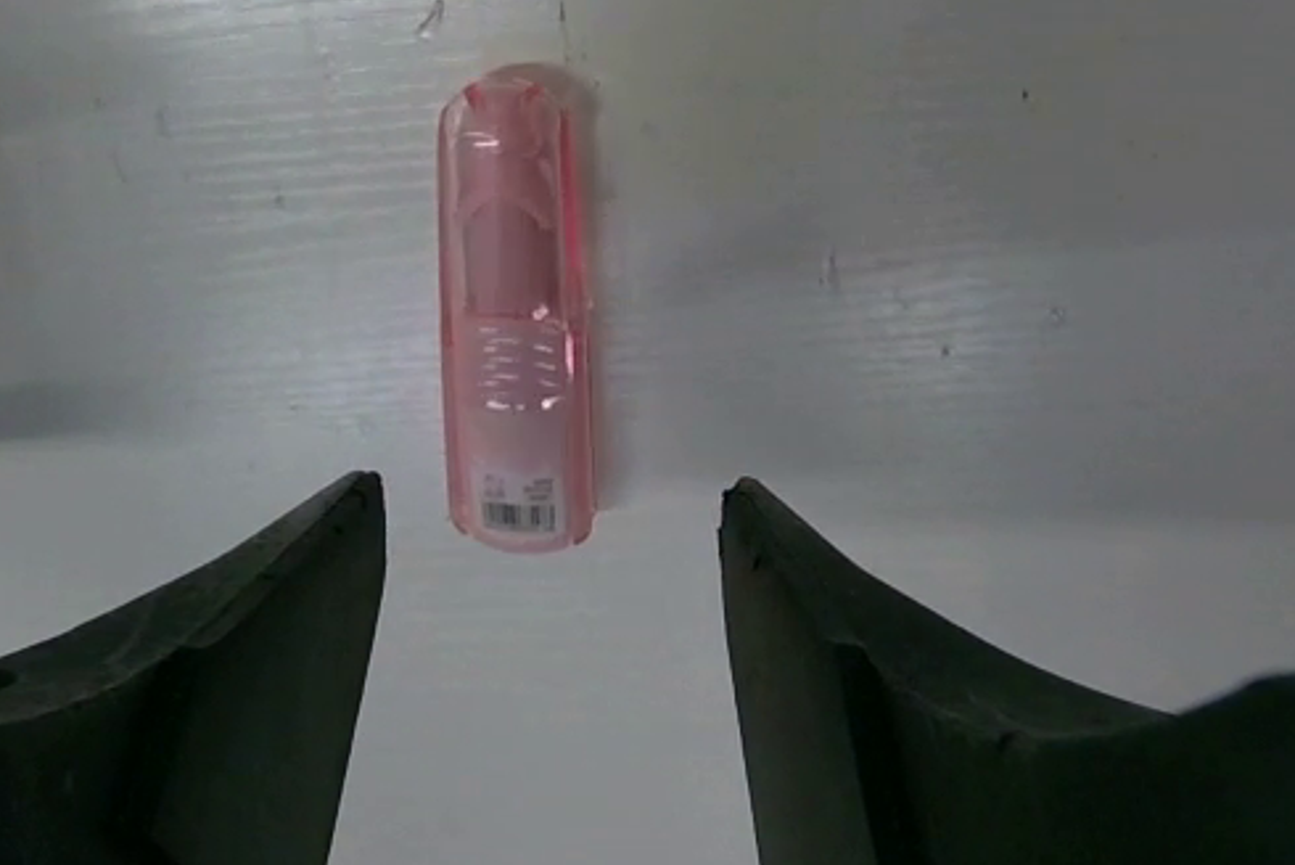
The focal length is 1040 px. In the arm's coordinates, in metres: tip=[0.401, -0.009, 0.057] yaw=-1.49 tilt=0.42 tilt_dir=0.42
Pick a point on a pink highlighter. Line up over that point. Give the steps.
Pink highlighter: at (516, 273)
Going straight down, the gripper lands at: (581, 397)
Gap right in the image ≈ -0.011 m
Gap up in the image ≈ 0.022 m
Image right, in the arm's axes = (cos(yaw), sin(yaw)) = (cos(-1.49), sin(-1.49)) = (0.081, -0.997)
Image up, in the arm's axes = (-sin(yaw), cos(yaw)) = (0.997, 0.081)
Move = gap right × image right + gap up × image up = -0.011 × (0.081, -0.997) + 0.022 × (0.997, 0.081) = (0.021, 0.013) m
Goal = tip + move = (0.401, -0.009) + (0.021, 0.013) = (0.422, 0.004) m
Distance to move = √(0.021² + 0.013²) = 0.025 m
Lined up already (within 0.02 m)? 0.025 ≥ 0.02, so no
